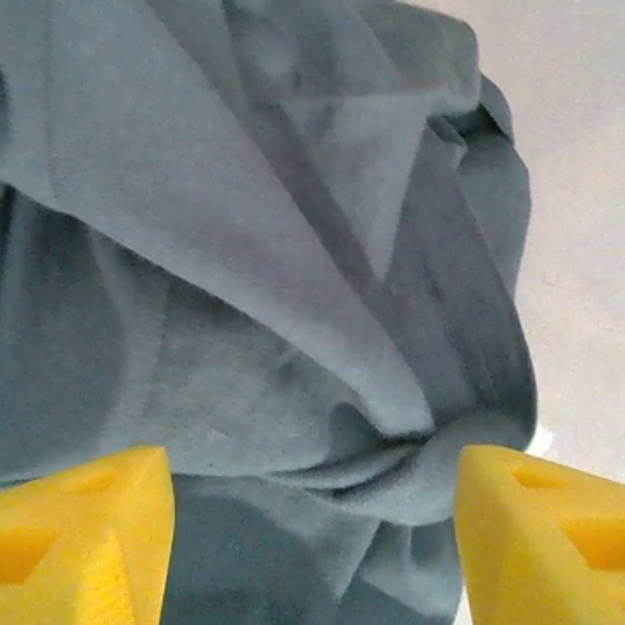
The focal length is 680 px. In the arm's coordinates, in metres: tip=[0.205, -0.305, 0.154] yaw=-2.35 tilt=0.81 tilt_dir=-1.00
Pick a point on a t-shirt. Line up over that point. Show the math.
T-shirt: pixel (199, 212)
Where the gripper would land: (249, 474)
Offset right in the image ~ -0.015 m
Offset up in the image ~ 0.048 m
Image right, in the arm's axes = (cos(yaw), sin(yaw)) = (cos(-2.35), sin(-2.35)) = (-0.703, -0.711)
Image up, in the arm's axes = (-sin(yaw), cos(yaw)) = (0.711, -0.703)
Move = offset right * image right + offset up * image up = -0.015 * (-0.703, -0.711) + 0.048 * (0.711, -0.703) = (0.045, -0.023) m
Target = tip + move = (0.205, -0.305) + (0.045, -0.023) = (0.250, -0.328) m
Length of the move = sqrt(0.045**2 + (-0.023)**2) = 0.051 m
Already lined up (within 0.02 m)? 0.051 >= 0.02, so no
